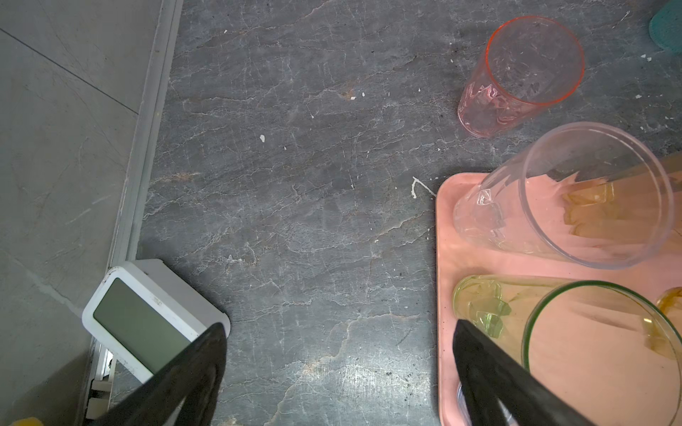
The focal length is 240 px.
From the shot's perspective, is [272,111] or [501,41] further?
[272,111]

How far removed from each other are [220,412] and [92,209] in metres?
0.30

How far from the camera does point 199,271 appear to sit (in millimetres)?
294

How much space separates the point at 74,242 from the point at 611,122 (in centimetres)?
69.4

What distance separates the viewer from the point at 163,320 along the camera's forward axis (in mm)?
240

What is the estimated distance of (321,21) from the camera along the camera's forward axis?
0.34 meters

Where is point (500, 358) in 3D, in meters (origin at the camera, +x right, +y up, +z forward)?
(0.048, -0.044, 0.072)

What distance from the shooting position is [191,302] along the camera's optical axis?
26.1 cm

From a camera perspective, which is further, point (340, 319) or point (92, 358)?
point (92, 358)

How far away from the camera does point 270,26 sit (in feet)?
1.13

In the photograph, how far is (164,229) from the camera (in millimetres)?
307

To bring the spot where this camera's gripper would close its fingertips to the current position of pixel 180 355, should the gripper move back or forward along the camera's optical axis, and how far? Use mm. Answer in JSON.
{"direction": "back", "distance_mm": 21}

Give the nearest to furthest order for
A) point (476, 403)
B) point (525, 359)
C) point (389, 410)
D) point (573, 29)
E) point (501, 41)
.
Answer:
point (476, 403)
point (525, 359)
point (501, 41)
point (389, 410)
point (573, 29)

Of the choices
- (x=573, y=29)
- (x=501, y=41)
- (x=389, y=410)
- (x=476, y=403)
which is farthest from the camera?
(x=573, y=29)

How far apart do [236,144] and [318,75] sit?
0.14m

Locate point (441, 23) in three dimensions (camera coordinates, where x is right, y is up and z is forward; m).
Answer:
(0.138, 0.228, 0.327)

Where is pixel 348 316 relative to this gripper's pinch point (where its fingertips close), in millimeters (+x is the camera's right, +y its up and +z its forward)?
(10, -72, 179)

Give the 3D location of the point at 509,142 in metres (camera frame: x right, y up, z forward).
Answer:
(0.208, 0.068, 0.294)

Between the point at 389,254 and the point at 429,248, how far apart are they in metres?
0.05

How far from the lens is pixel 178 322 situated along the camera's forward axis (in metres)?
0.24

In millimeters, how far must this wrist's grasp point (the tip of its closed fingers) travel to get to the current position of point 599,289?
156

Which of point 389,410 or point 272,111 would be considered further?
point 272,111

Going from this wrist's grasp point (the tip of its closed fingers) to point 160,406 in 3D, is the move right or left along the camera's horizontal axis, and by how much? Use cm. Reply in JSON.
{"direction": "left", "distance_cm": 4.6}

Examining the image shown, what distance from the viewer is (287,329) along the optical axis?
0.28m

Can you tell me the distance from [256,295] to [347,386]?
0.14 metres

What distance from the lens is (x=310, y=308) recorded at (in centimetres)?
27.8

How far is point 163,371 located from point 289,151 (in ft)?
0.87
